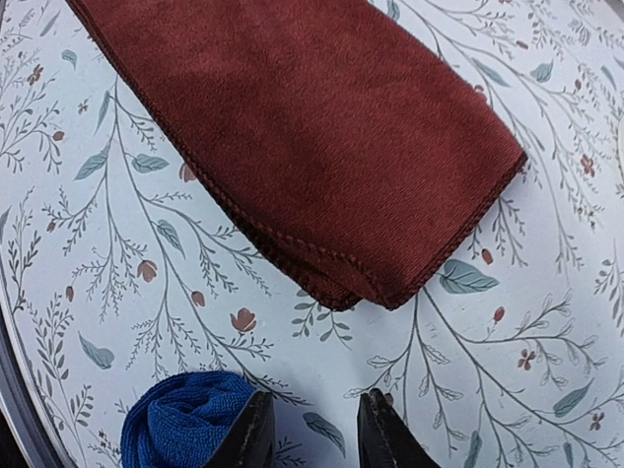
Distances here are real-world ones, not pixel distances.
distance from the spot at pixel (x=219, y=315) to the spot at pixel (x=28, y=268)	0.137m
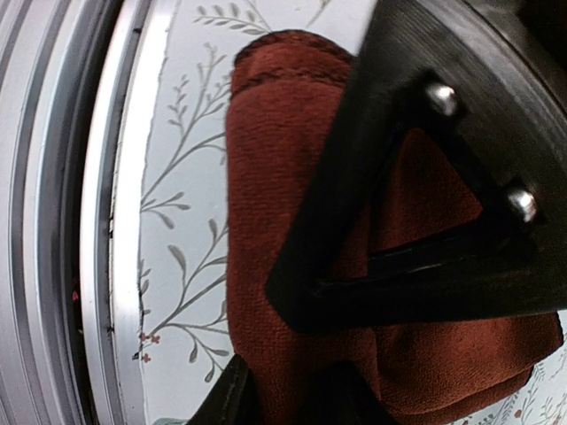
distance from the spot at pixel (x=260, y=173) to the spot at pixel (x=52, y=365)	0.133m
